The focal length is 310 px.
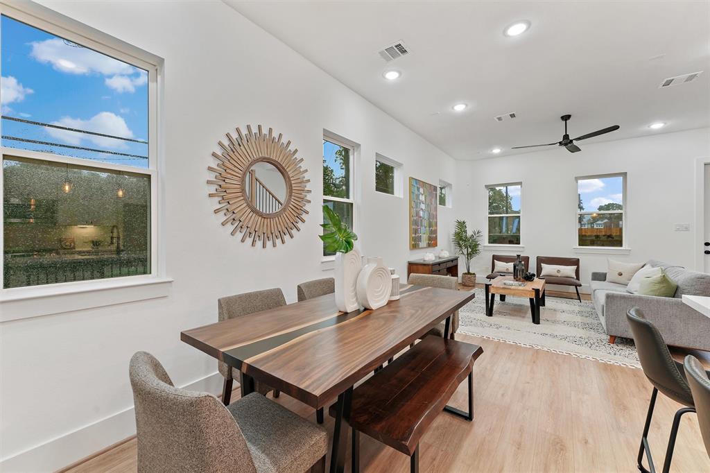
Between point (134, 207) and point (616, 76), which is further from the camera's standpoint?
point (616, 76)

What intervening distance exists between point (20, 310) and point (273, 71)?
236cm

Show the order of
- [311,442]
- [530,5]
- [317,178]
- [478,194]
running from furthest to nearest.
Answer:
[478,194] → [317,178] → [530,5] → [311,442]

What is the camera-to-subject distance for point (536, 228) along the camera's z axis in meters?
6.39

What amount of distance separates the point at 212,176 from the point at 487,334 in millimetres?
3324

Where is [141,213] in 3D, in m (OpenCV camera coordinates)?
(-1.37, -0.14, 1.96)

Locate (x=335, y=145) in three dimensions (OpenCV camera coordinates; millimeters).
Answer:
(-236, -1090, 3662)

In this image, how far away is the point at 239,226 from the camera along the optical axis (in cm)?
241

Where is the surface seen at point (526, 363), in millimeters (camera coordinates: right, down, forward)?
(1573, 1167, 2809)

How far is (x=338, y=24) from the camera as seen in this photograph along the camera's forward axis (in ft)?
8.28

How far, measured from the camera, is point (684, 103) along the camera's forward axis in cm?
402

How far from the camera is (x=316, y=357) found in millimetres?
1136

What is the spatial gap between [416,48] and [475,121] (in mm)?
2259

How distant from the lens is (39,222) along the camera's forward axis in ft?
5.21

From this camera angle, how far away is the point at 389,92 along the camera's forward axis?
374 centimetres

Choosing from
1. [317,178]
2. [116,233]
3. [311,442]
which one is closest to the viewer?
[311,442]

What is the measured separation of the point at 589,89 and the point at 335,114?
2.99 meters

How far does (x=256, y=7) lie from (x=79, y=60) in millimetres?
1269

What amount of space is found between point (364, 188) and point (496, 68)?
191 cm

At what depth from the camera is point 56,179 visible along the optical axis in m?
1.64

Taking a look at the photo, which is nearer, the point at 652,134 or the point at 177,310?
the point at 177,310

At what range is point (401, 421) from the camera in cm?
127

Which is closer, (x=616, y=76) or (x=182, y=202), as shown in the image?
(x=182, y=202)
